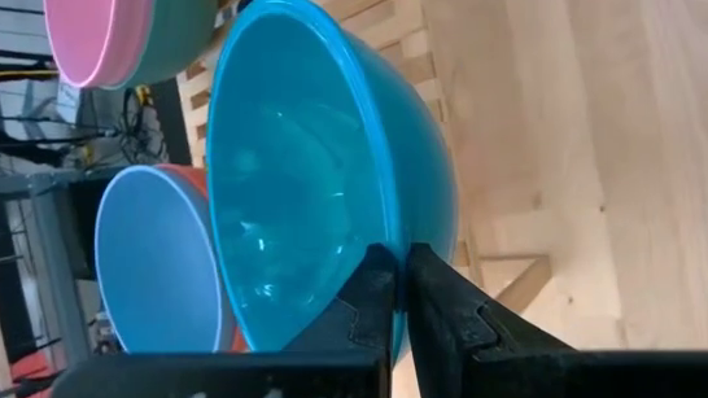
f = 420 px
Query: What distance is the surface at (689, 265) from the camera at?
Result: 302 mm
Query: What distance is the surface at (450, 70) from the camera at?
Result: 398 mm
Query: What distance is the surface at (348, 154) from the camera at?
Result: 190 mm
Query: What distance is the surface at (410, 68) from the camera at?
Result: 239 mm
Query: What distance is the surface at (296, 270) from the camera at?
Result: 205 mm
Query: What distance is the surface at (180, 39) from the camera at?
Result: 288 mm
